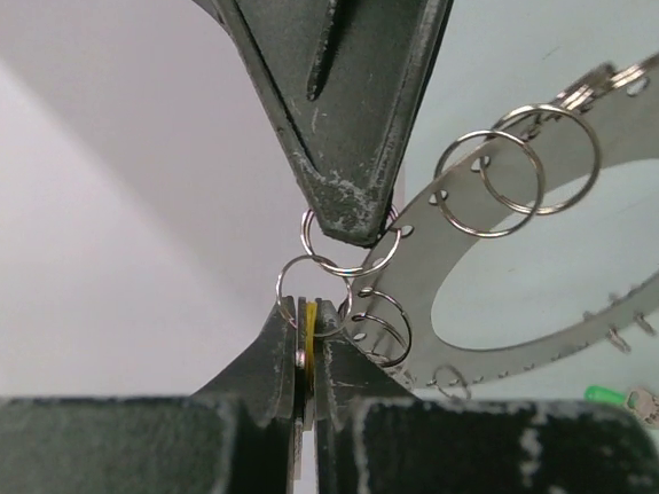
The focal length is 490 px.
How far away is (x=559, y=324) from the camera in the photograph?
1.583 ft

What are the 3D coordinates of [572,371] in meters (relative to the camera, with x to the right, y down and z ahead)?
(0.225, 0.116, 0.463)

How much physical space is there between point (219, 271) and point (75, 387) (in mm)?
228

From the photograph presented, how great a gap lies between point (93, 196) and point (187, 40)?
277 millimetres

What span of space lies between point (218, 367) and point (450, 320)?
0.313 metres

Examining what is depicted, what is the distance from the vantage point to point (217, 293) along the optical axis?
67.0 cm

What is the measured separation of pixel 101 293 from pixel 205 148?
9.74 inches

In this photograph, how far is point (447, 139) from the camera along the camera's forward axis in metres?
0.706

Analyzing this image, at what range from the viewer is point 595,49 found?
1.586 ft

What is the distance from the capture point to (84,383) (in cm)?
58.9

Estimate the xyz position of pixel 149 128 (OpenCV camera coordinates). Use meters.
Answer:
(-0.252, -0.165, 0.681)

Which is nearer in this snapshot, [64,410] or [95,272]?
[64,410]

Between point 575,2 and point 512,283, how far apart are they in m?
0.300

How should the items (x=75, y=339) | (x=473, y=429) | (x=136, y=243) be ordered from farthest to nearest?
(x=136, y=243) > (x=75, y=339) > (x=473, y=429)

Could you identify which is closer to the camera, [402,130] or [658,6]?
[402,130]

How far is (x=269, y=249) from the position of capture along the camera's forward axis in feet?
2.330

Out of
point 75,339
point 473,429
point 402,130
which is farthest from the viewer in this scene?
point 75,339

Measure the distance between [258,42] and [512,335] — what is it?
49.6 cm

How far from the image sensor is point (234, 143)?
2.372ft

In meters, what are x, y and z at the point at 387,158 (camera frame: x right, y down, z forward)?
(0.013, -0.020, 0.111)

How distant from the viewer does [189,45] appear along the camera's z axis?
2.393 feet

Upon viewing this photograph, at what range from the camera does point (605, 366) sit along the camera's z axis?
0.432 m

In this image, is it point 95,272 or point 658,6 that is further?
point 95,272
